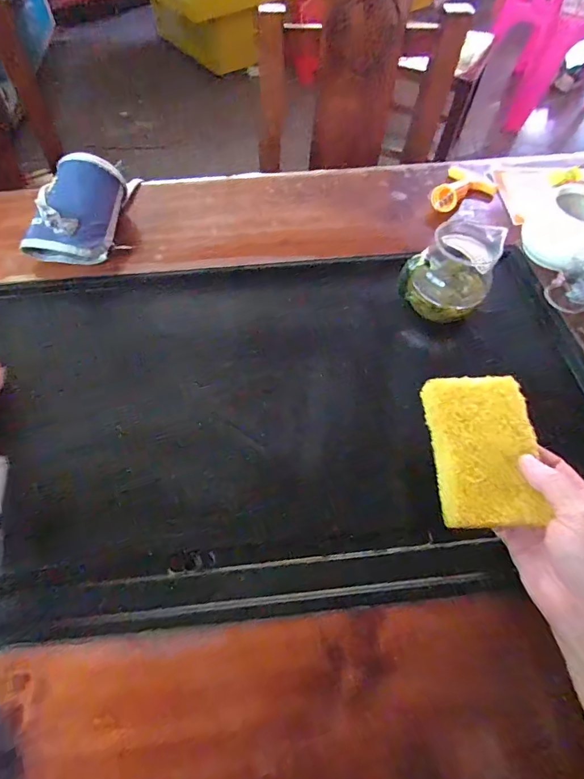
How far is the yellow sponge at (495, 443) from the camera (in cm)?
36.6
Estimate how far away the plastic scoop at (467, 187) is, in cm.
63.9
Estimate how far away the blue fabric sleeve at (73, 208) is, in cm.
56.9
